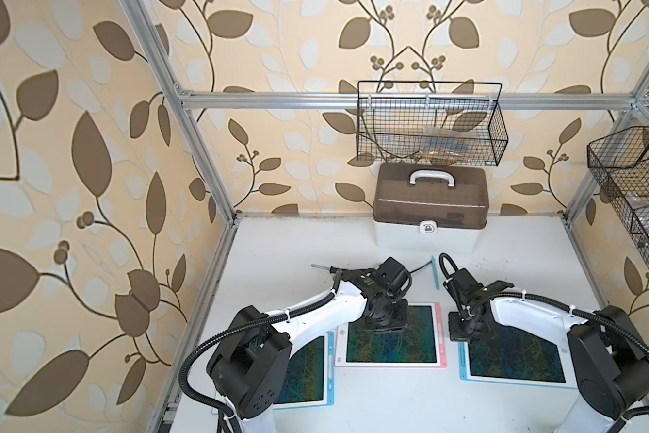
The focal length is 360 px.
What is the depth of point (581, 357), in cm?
48.6
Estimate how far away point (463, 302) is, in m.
0.748
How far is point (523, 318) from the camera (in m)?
0.604
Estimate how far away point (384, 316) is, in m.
0.746
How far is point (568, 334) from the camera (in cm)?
49.7
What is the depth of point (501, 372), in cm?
89.1
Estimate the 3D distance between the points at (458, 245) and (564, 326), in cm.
58.0
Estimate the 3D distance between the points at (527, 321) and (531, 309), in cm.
2.2
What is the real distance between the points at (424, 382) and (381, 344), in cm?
14.2
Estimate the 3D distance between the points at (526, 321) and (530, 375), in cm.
36.3
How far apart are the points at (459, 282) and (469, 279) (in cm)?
2.6
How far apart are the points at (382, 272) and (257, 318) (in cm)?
28.5
